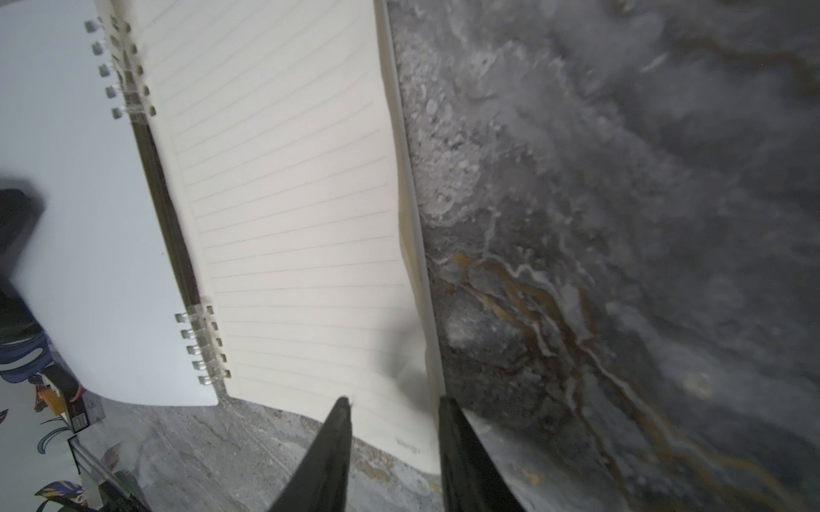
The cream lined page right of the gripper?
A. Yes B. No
B. No

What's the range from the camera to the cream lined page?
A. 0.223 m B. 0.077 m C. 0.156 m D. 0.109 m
D. 0.109 m

